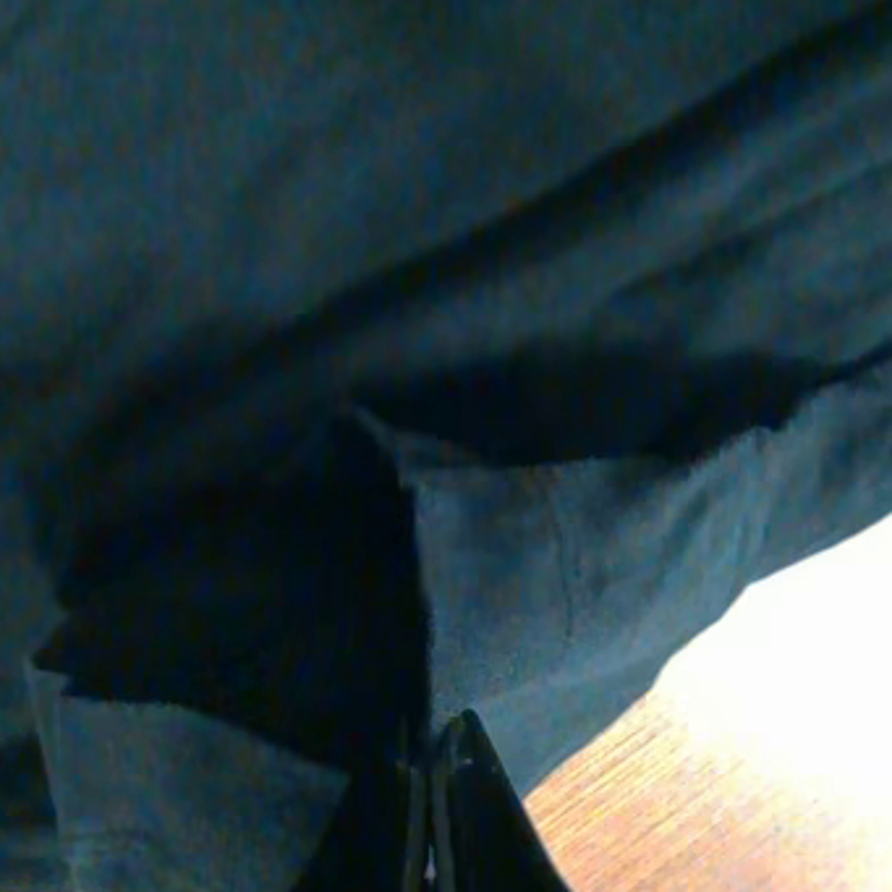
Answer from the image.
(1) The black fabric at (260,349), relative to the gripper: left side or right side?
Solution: Left, as far as I can tell.
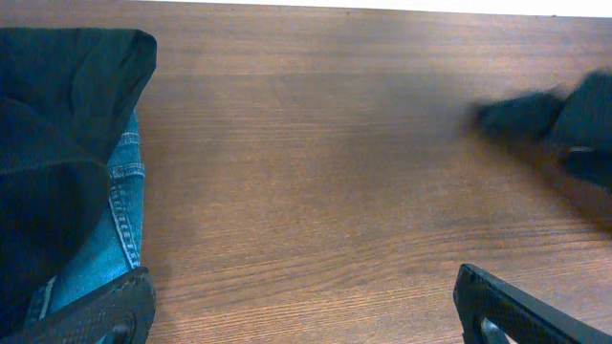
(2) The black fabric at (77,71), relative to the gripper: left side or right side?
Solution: Left, as far as I can tell.
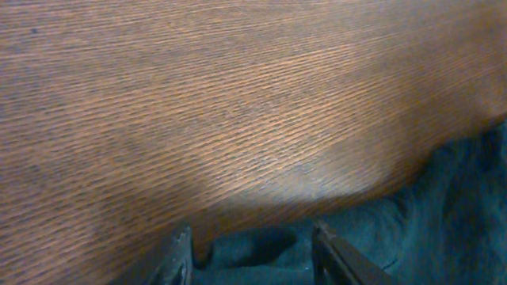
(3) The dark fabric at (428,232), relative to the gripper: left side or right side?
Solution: Right, as far as I can tell.
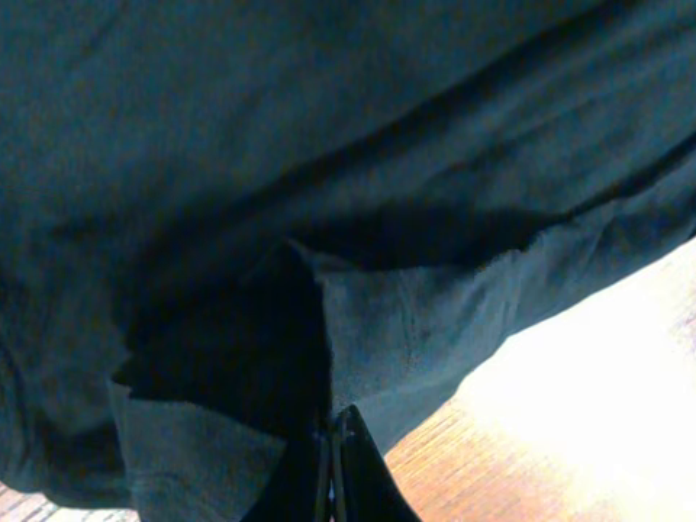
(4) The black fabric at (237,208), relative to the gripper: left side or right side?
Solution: Left, as far as I can tell.
